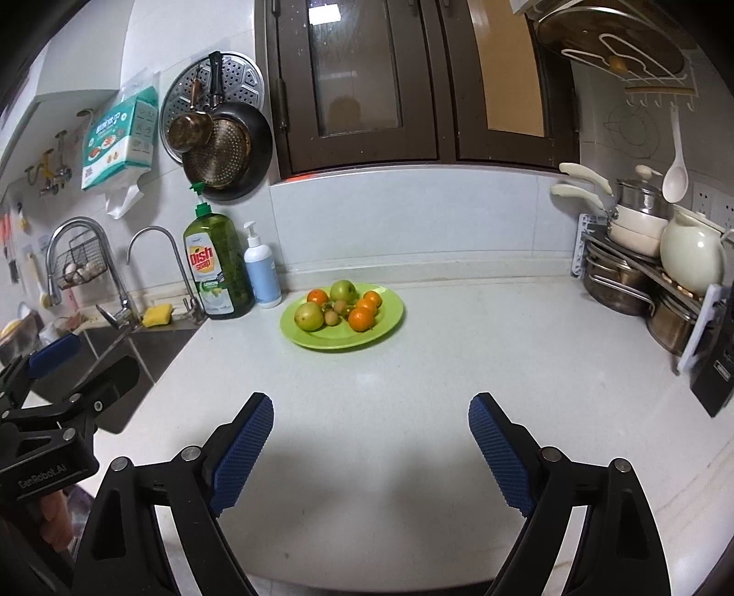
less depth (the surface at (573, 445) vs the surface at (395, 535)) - The surface at (395, 535)
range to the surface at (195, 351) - 18.2 in
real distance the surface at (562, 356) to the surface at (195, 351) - 25.1 in
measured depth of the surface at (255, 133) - 17.3 in
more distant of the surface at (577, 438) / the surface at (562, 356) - The surface at (562, 356)
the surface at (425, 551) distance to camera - 6.9 in
